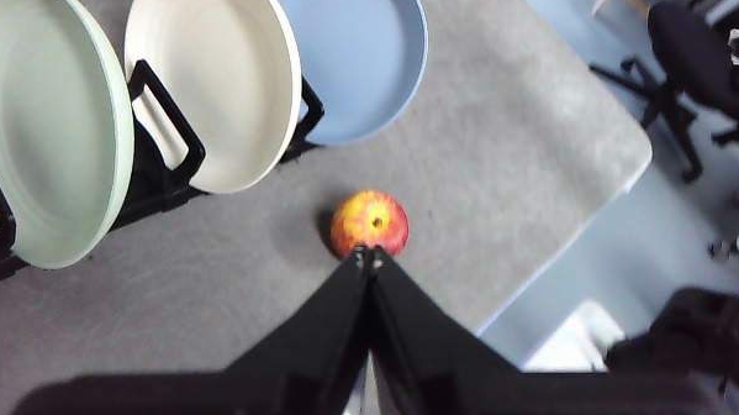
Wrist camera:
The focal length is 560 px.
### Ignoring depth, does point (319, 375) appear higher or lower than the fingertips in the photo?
Lower.

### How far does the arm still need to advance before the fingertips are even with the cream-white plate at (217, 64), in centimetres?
34.4 centimetres.

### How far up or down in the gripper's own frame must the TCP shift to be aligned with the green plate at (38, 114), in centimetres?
Down: 4.4 centimetres.

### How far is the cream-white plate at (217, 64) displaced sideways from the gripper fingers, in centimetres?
Left: 12.5 centimetres.

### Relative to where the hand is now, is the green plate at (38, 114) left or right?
Left.

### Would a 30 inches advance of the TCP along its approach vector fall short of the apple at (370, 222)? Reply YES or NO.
NO.

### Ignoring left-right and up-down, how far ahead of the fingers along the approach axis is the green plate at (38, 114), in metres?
0.273 metres.

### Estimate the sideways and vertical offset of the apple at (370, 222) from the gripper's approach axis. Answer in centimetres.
Right: 0.2 centimetres, down: 16.8 centimetres.

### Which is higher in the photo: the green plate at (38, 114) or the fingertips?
The green plate at (38, 114).

